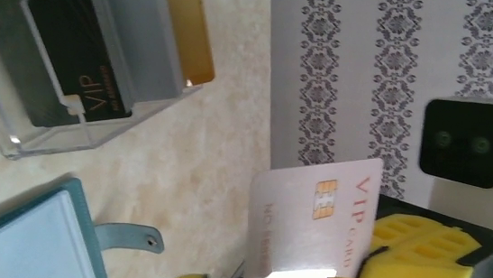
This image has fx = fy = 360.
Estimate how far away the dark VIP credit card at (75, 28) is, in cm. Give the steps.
Real span ≈ 2.9 cm
Endpoints: (42, 40), (97, 22)
Apparent span = √((97 - 42)² + (40 - 22)²) = 58 px
Depth = focal length × real span / apparent span = 360 × 2.9 / 58 = 18.0 cm
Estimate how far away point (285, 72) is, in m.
0.673
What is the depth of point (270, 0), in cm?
58.4
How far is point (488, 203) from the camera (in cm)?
18.0
